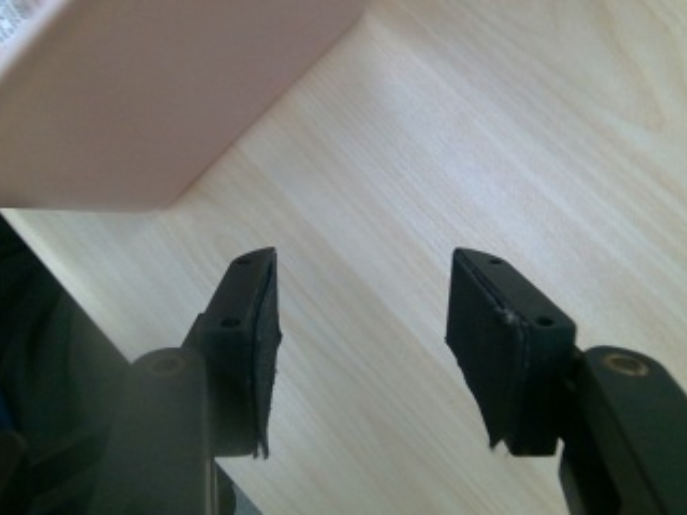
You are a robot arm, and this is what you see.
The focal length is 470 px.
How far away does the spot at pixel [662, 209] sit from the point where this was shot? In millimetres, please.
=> About 194 millimetres
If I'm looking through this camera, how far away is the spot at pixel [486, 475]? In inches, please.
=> About 8.2 inches
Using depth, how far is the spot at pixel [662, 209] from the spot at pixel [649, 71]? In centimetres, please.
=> About 5.5 centimetres
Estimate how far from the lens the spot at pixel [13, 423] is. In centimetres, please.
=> About 26.8 centimetres
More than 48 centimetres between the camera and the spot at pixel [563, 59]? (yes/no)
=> No
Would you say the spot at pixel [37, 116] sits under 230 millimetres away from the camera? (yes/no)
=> Yes
